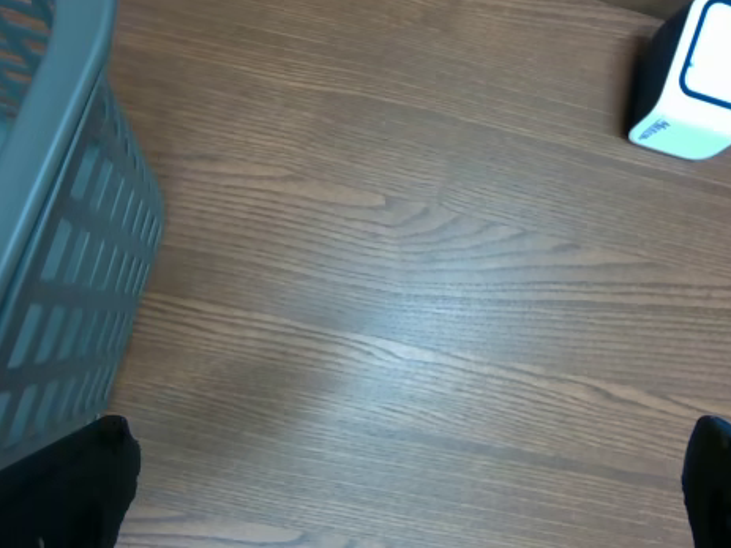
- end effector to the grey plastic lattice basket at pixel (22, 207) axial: 80 millimetres
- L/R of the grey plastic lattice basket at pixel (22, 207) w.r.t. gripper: Left
